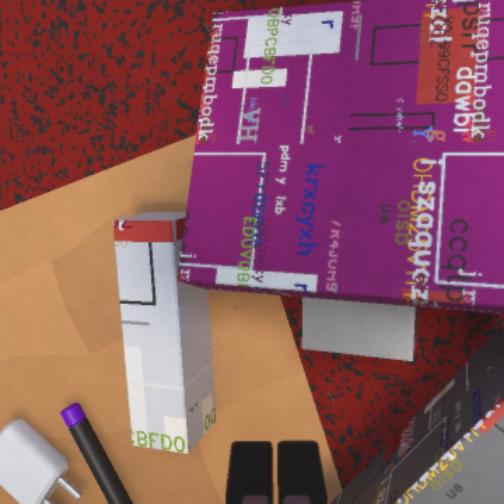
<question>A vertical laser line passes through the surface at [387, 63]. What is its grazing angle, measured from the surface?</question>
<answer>69 degrees.</answer>
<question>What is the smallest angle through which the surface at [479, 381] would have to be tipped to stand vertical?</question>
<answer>0 degrees.</answer>
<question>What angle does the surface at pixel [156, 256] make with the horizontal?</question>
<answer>0 degrees.</answer>
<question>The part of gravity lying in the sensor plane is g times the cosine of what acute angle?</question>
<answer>67 degrees.</answer>
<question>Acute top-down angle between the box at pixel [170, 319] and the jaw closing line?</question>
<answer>88 degrees.</answer>
